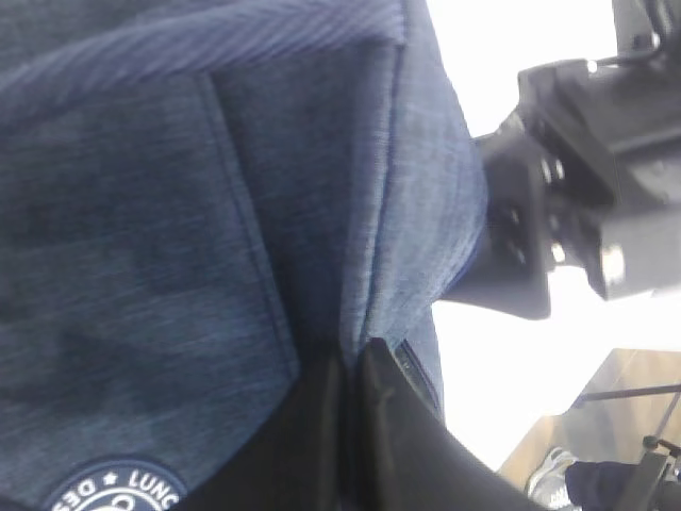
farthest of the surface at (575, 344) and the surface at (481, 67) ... The surface at (575, 344).
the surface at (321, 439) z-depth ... 7.8 cm.
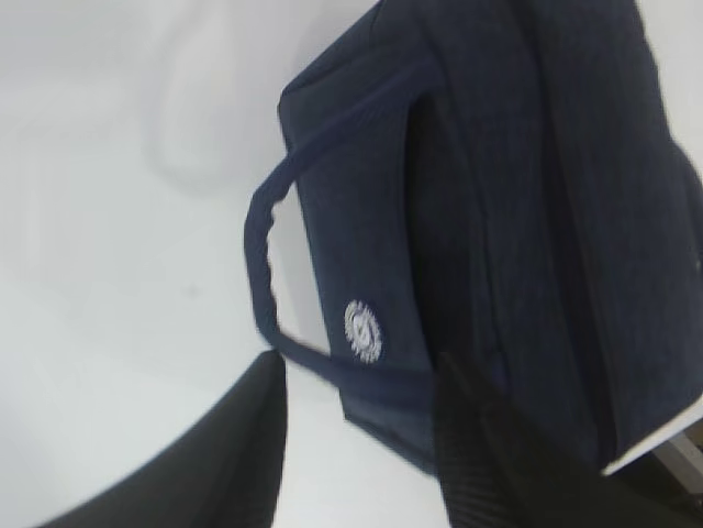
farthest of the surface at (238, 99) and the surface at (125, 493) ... The surface at (238, 99).
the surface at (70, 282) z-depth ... 39.5 cm.
